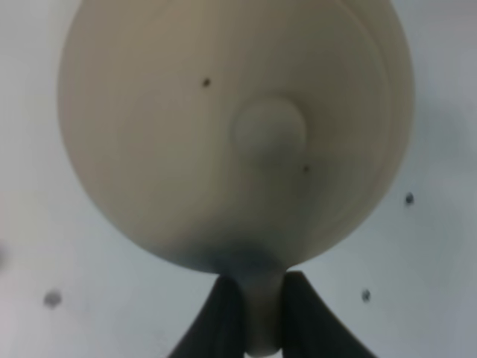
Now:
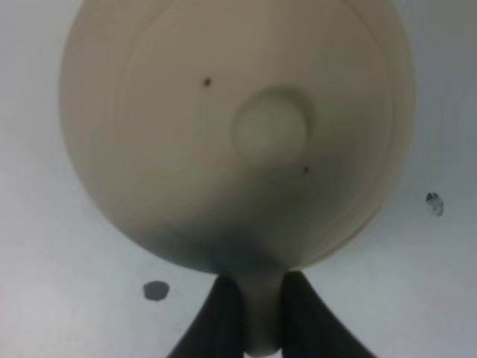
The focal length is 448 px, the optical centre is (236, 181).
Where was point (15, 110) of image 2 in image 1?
[22, 16]
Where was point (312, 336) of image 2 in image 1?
on the gripper
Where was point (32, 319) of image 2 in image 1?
[15, 171]
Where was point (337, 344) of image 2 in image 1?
on the gripper
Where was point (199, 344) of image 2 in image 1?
on the gripper
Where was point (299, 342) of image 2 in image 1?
on the gripper
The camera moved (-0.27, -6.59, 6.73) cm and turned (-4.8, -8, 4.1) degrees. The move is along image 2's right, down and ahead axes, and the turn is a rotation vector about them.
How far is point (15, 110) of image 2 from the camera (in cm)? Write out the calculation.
Same point in image 1: (22, 16)
Lens distortion: small
Corrected for the turn = (22, 16) rotated by (4.8, 8, -4.1) degrees = (77, -4)
Parallax in y = -4 - 110 = -114 px
Pixels from centre = -4 - 181 = -185 px
Depth = (focal length · move down - pixels from centre · move ahead) / parallax = (448 · (-6.59) - (-185) · 6.73) / (-114) = (-2952.32 - (-1245.05)) / (-114) = -1707.27 / (-114) = 15.0 cm
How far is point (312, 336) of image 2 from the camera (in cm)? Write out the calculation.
Same point in image 1: it moves with the camera, so can't triangulate
Depth by eye ≈ 8.5 cm
